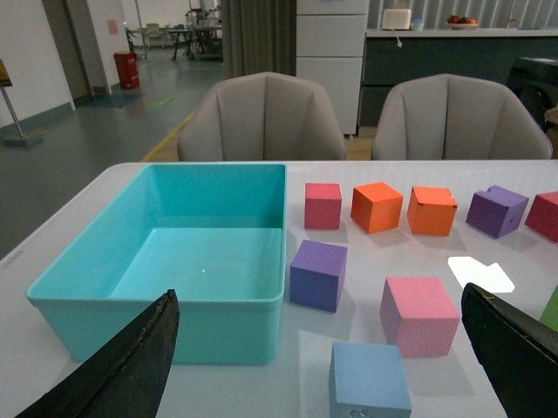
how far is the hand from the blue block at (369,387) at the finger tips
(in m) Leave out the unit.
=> 0.22
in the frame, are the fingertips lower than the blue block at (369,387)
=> no
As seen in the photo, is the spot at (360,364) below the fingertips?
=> yes
